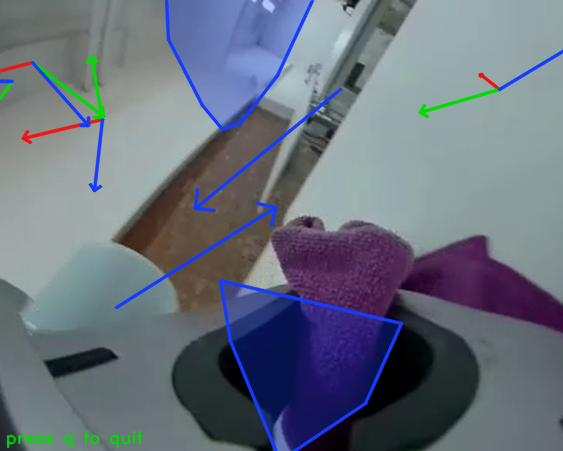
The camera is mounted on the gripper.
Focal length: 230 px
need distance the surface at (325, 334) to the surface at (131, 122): roughly 2265mm
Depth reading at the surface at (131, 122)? Close to 1727mm.
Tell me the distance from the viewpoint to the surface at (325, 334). It's about 84mm away.
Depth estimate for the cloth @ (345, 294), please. Close to 81mm.
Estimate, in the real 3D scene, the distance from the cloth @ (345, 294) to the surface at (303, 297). Close to 16mm.
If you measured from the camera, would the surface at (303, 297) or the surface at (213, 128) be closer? That would be the surface at (303, 297).
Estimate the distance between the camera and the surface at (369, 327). The surface at (369, 327) sits about 79mm away.
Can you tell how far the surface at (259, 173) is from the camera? Looks like 2163mm.
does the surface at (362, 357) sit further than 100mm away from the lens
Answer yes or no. no
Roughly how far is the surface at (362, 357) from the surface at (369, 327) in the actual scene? That's roughly 13mm.
